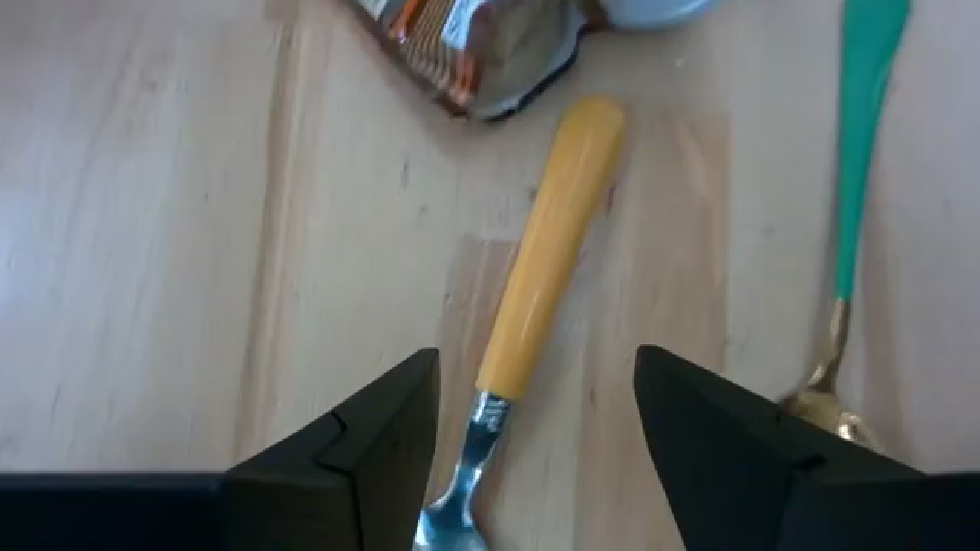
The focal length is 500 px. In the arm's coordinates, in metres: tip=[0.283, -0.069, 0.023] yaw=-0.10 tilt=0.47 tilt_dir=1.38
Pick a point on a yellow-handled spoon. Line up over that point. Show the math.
Yellow-handled spoon: pixel (535, 291)
Going straight down, the gripper lands at: (526, 361)
Offset right in the image ~ 0.003 m
Offset up in the image ~ 0.019 m
Image right, in the arm's axes = (cos(yaw), sin(yaw)) = (cos(-0.10), sin(-0.10)) = (0.995, -0.100)
Image up, in the arm's axes = (-sin(yaw), cos(yaw)) = (0.100, 0.995)
Move = offset right * image right + offset up * image up = 0.003 * (0.995, -0.100) + 0.019 * (0.100, 0.995) = (0.005, 0.019) m
New position = tip + move = (0.283, -0.069) + (0.005, 0.019) = (0.288, -0.050) m
Length of the move = sqrt(0.005**2 + 0.019**2) = 0.01965 m
Lined up to begin with (within 0.02 m)? 0.01965 < 0.02, so yes
